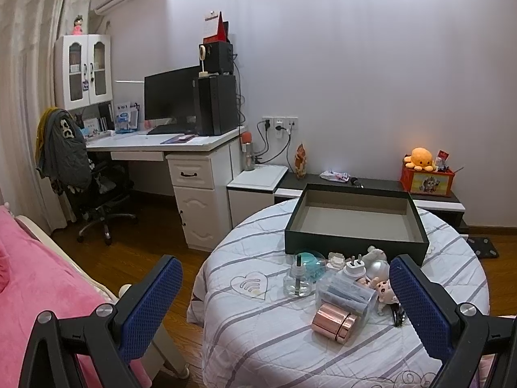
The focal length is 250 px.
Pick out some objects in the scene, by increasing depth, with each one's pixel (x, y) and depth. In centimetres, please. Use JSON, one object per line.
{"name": "rose gold metallic cup", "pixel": [330, 320], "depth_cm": 29.2}
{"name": "pink plush toy", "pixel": [386, 296], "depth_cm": 32.6}
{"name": "clear plastic container", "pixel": [334, 288], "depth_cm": 34.4}
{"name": "clear plastic container", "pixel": [296, 283], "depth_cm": 38.4}
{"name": "dark green box", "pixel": [346, 220], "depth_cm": 59.2}
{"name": "white desk", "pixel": [201, 169], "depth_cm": 132.8}
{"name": "orange octopus plush", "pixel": [420, 159], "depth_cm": 134.2}
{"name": "black office chair", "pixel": [92, 206], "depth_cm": 149.1}
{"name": "black computer monitor", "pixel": [169, 94], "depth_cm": 161.0}

